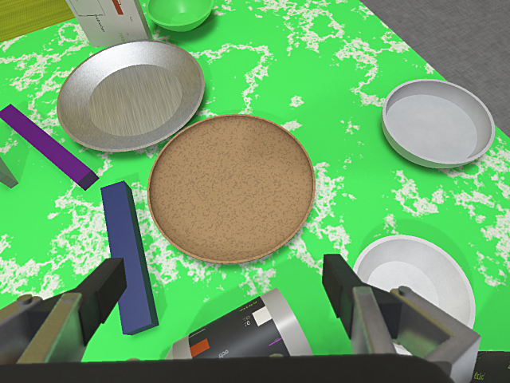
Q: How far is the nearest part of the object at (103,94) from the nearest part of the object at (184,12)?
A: 0.7 inches
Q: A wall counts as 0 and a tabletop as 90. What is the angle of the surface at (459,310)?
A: 35 deg
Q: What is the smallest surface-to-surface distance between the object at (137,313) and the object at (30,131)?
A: 1.0 inches
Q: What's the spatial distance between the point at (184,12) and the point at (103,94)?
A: 7.0 inches
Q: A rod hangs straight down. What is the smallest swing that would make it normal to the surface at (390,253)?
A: 53 deg
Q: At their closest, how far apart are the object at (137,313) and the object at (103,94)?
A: 1.5 inches
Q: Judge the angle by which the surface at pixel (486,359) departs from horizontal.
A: 90 deg
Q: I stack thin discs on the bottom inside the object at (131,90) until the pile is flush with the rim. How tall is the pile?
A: 0.5 inches
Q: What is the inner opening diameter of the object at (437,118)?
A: 4.3 inches
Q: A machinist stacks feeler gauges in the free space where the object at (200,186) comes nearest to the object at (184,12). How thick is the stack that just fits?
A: 5.9 inches
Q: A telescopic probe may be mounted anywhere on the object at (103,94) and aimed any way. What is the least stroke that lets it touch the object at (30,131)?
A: 0.5 inches
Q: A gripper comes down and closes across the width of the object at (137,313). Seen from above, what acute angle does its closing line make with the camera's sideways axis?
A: 16 deg
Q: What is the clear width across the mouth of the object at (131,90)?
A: 6.8 inches
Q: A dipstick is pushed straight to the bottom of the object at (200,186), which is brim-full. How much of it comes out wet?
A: 0.7 inches
